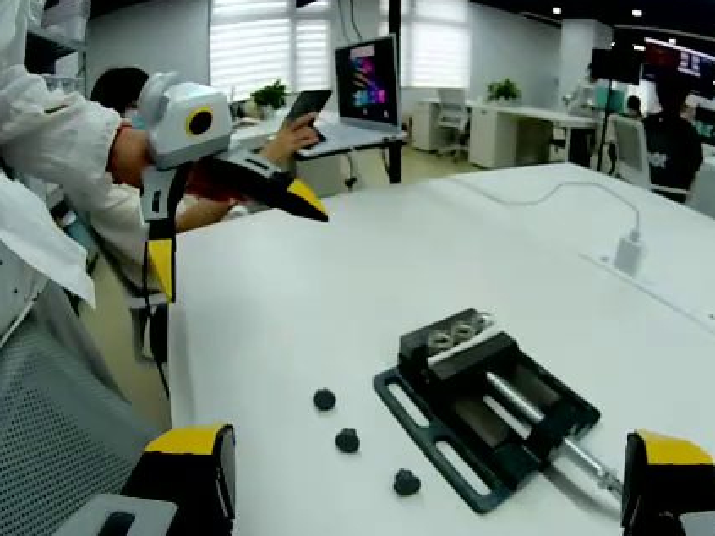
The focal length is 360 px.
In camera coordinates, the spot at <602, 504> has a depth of 166 mm.
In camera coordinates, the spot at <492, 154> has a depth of 3409 mm.
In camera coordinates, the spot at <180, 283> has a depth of 477 mm.
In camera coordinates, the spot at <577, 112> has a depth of 3196 mm.
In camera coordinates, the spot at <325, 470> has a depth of 230 mm.
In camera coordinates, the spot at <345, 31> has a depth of 3605 mm.
